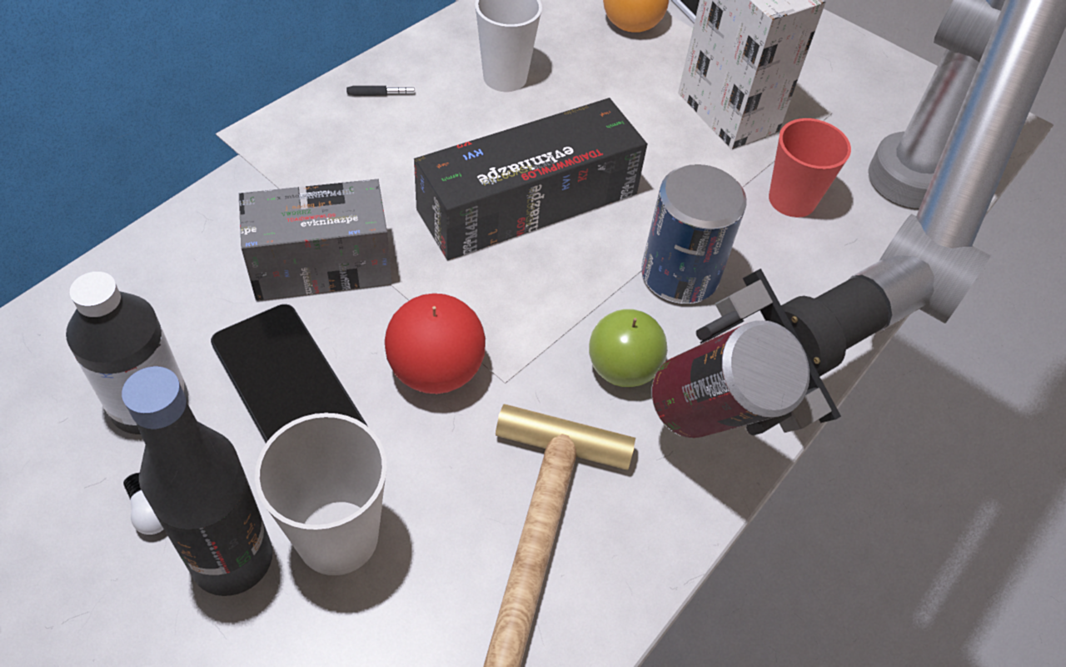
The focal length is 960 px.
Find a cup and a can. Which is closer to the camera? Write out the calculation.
Cup: pixel (325, 489), depth ≈ 72.1 cm
Can: pixel (732, 381), depth ≈ 62.9 cm
Comparison: 62.9 < 72.1
Closer to the camera: can
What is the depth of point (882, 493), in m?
1.847
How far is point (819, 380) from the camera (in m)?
0.708
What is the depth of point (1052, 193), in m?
2.368
